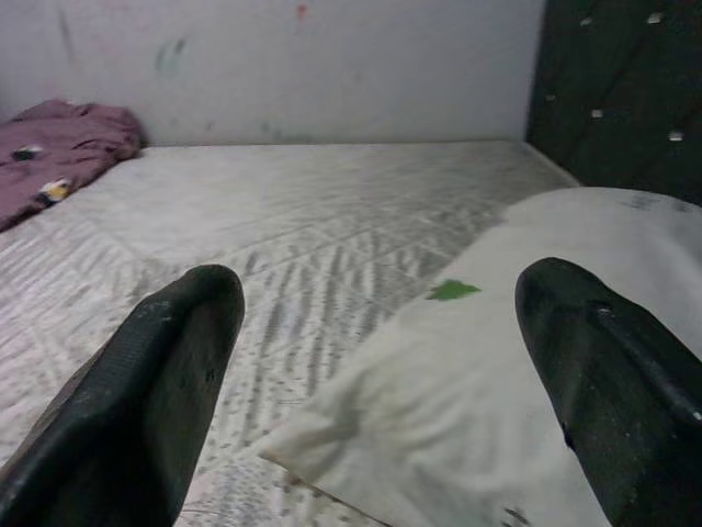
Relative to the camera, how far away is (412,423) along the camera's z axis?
0.33m

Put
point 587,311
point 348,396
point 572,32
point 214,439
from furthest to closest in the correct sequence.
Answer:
point 572,32
point 214,439
point 348,396
point 587,311

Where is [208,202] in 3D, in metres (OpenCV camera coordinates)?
(-0.318, -0.129, 0.986)

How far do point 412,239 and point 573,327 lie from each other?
73.0cm

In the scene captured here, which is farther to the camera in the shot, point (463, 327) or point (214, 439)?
point (214, 439)

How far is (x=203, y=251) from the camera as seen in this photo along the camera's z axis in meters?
0.78

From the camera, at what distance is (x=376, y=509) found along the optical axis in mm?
354

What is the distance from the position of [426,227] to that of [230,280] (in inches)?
30.10

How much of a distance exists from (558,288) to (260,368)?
1.540ft

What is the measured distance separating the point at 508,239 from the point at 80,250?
0.73m

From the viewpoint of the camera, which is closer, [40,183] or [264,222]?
[264,222]

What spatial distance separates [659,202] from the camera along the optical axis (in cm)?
52.3

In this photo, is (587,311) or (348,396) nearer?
(587,311)

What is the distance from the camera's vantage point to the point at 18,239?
0.85 m

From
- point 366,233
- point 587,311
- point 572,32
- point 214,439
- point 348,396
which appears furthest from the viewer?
point 572,32

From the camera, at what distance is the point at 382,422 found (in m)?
0.34

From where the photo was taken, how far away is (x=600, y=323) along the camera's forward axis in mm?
71

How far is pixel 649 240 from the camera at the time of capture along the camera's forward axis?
0.42m

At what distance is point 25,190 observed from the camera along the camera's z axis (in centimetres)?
102.6

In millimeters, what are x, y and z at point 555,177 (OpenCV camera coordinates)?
(475, -199, 1060)

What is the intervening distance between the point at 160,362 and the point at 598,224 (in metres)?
0.49

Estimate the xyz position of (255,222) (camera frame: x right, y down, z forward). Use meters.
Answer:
(-0.194, -0.077, 0.883)
